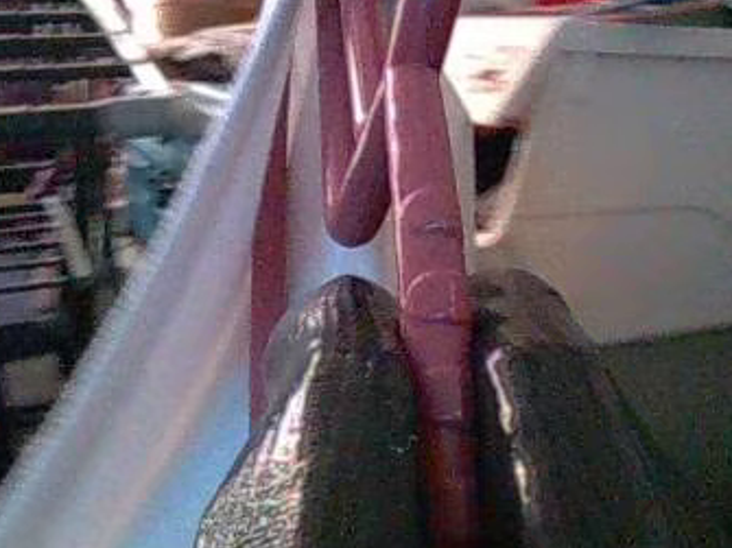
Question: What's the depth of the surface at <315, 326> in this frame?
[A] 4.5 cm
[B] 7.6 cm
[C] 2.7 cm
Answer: [B] 7.6 cm

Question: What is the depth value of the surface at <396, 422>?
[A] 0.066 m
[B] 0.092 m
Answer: [A] 0.066 m

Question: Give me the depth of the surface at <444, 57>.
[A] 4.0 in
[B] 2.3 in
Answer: [A] 4.0 in

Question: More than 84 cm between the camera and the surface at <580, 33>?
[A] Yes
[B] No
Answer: [B] No

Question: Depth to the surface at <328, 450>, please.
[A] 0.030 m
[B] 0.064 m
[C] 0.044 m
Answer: [B] 0.064 m

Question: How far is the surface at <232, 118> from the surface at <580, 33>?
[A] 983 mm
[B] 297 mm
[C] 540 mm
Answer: [C] 540 mm

